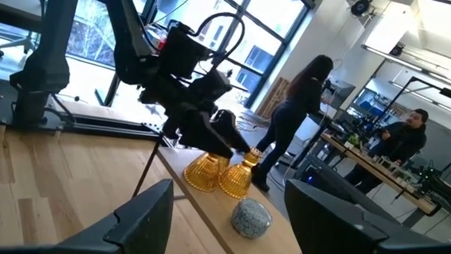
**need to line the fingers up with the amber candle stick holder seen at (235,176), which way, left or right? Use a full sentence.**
The side of the gripper that the amber candle stick holder seen at (235,176) is on is the right.

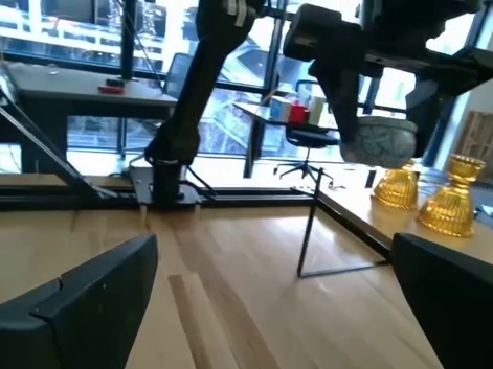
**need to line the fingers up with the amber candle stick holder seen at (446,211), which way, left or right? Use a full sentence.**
The side of the gripper that the amber candle stick holder seen at (446,211) is on is the right.

